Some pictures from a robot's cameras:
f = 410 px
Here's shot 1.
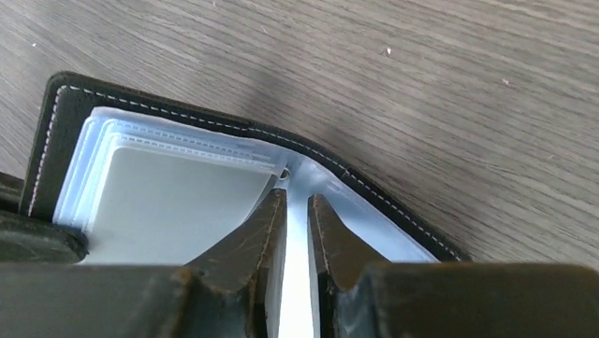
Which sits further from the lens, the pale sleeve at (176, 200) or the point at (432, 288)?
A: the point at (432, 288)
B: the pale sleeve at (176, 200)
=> B
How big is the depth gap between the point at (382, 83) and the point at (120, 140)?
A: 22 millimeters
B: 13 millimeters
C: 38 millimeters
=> C
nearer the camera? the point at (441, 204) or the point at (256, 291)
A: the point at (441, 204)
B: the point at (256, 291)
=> B
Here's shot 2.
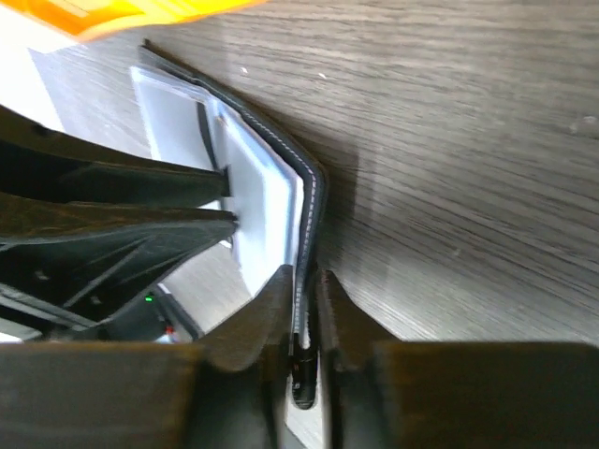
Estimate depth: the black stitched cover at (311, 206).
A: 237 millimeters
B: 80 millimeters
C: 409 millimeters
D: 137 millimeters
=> D
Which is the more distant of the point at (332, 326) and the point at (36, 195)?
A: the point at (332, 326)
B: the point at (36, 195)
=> B
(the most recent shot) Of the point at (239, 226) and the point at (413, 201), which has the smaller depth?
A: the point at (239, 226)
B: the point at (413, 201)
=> B
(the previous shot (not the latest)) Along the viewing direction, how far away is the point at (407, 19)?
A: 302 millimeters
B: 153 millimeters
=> B
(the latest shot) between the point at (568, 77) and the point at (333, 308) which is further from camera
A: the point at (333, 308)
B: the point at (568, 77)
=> A
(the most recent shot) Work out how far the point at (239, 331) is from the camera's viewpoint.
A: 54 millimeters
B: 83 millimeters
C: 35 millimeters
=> B
